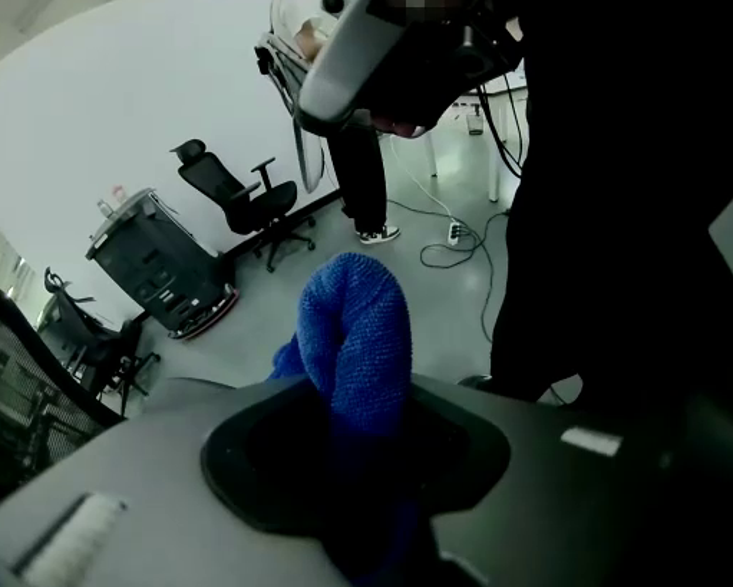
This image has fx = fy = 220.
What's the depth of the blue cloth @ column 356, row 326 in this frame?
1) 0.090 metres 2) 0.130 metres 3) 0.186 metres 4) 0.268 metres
1

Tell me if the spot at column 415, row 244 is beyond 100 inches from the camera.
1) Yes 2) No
2

